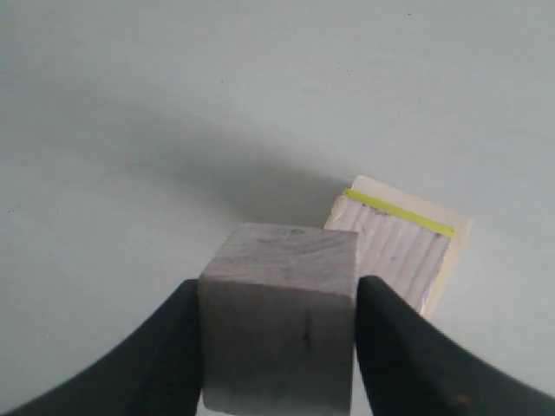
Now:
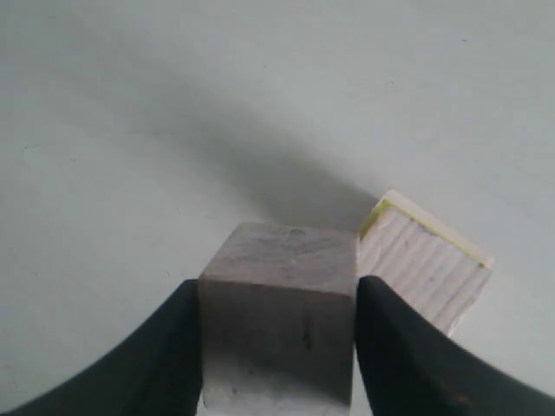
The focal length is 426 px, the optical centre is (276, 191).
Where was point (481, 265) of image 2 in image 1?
[438, 235]
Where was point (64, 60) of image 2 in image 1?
[25, 116]
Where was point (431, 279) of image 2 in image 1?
[393, 258]
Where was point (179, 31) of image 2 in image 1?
[130, 64]
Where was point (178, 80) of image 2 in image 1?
[137, 112]
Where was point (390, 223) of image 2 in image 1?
[344, 212]
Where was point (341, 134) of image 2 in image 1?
[305, 131]
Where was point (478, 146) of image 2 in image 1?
[439, 114]
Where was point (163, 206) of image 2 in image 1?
[148, 238]
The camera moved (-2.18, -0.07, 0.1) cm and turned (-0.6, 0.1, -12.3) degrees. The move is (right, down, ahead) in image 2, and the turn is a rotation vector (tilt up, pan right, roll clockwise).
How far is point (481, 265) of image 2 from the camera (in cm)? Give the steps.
Same point in image 1: (438, 235)
Lens distortion: small
Corrected for the turn = (438, 235) rotated by (0.6, -0.1, 12.3) degrees = (424, 264)
Parallax in x = 424 - 481 = -57 px
Pixels from centre = 424 - 276 = 148 px
Depth = (focal length * move right - pixels from centre * move ahead) / parallax = (426 * (-2.18) - 148 * 0.1) / (-57) = (-928.68 - 14.8) / (-57) = -943.48 / (-57) = 16.6 cm
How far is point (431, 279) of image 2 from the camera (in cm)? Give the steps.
Same point in image 1: (393, 258)
Lens distortion: small
Corrected for the turn = (393, 258) rotated by (0.6, -0.1, 12.3) degrees = (376, 277)
Parallax in x = 376 - 431 = -55 px
Pixels from centre = 376 - 276 = 100 px
Depth = (focal length * move right - pixels from centre * move ahead) / parallax = (426 * (-2.18) - 100 * 0.1) / (-55) = (-928.68 - 10) / (-55) = -938.68 / (-55) = 17.1 cm
